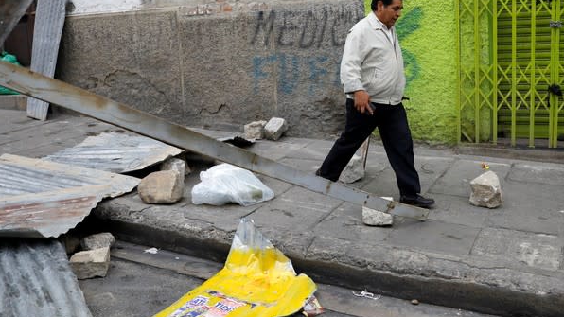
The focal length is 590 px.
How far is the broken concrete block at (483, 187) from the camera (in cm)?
425.8
